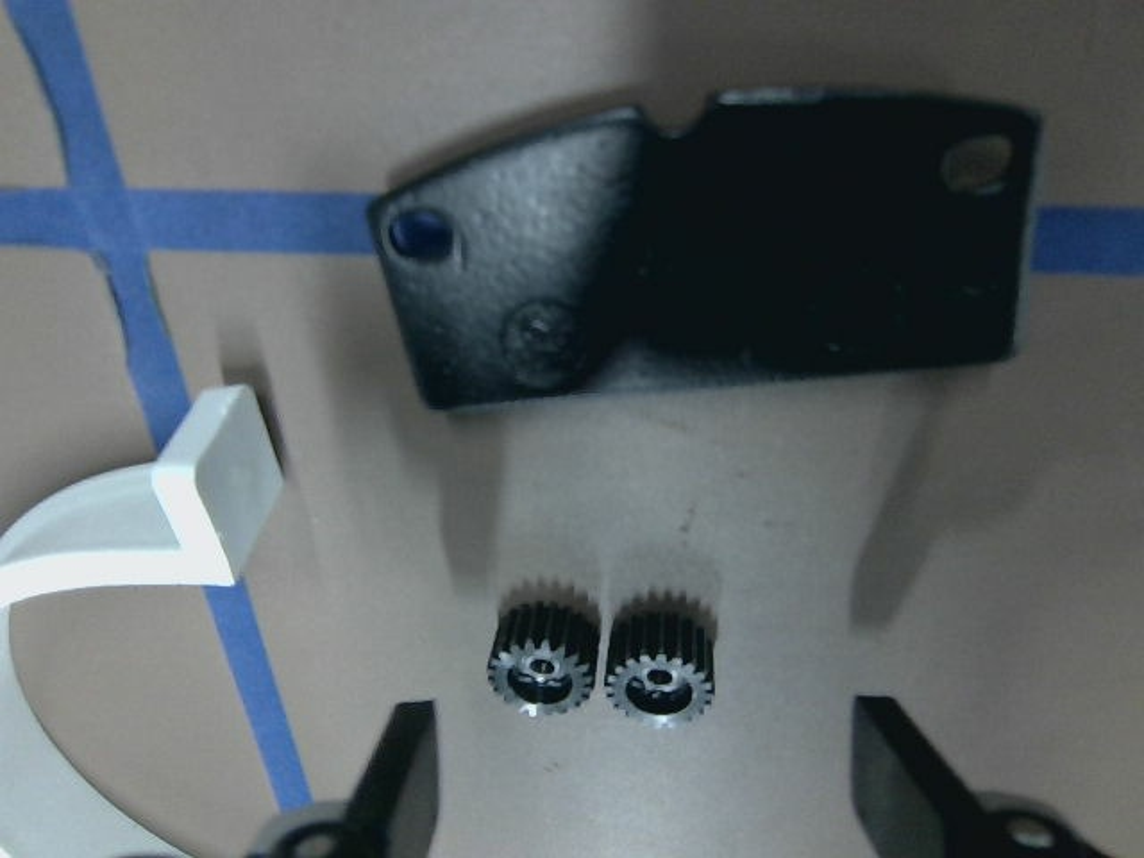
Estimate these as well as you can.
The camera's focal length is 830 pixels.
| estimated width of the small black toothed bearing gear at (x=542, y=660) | 2.2 centimetres |
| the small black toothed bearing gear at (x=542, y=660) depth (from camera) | 17.3 centimetres |
